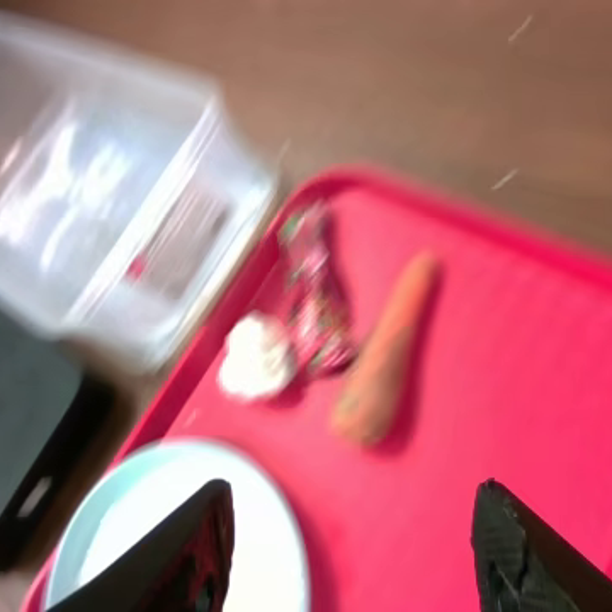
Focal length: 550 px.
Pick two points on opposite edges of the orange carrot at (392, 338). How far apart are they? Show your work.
Real span ≈ 12.9 cm
Edge pixels: (353, 441), (427, 252)
Apparent span = √((427 - 353)² + (441 - 252)²) = 203 px
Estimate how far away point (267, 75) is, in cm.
49.2
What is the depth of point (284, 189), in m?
0.44
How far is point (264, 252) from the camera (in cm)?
40.4
